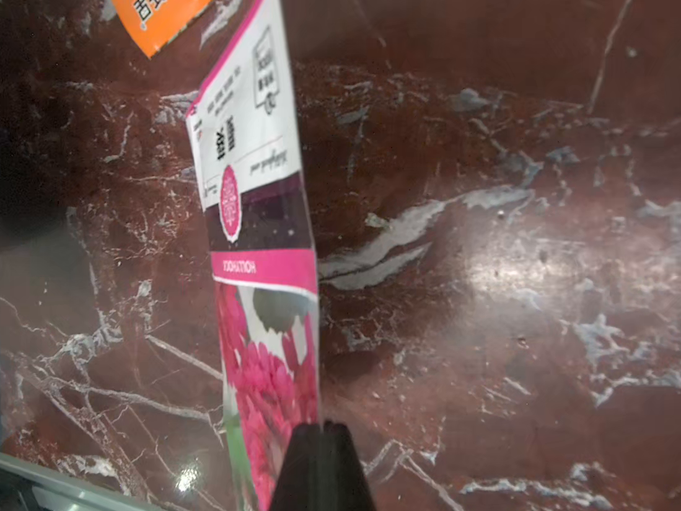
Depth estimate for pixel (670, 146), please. 123 mm
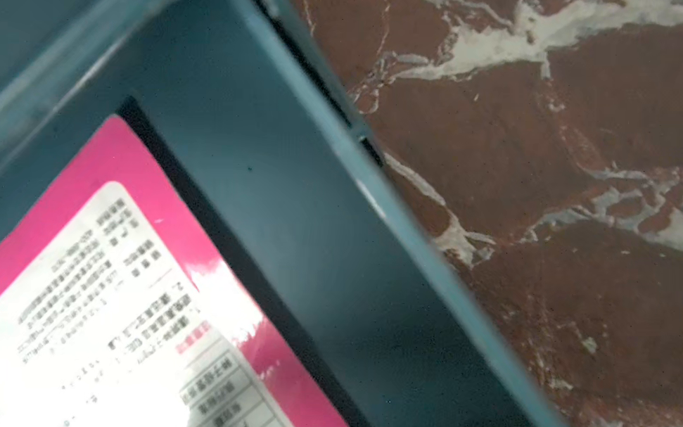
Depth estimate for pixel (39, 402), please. 116 mm
